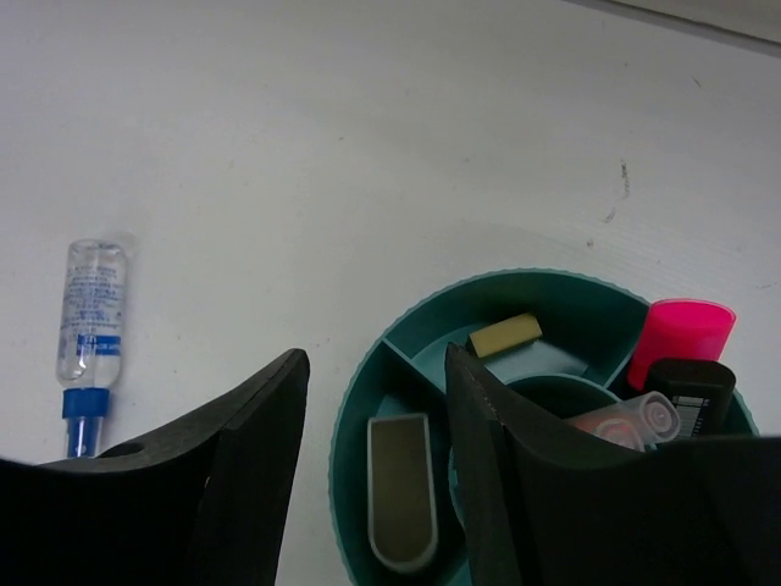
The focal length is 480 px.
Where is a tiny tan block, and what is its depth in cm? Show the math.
Position in the image: (516, 330)
Opposite edges: (473, 346), (537, 323)
Size in the image = sqrt((537 - 473)**2 + (346 - 323)**2) = 68 px
Actual size ~ 3.1 cm
Depth = focal length * actual size / size in the image = 480 * 3.1 / 68 = 21.9 cm
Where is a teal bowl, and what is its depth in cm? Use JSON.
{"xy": [590, 318], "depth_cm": 20.5}
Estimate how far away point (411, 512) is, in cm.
18.3
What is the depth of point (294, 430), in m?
0.126
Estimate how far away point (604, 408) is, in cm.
14.1
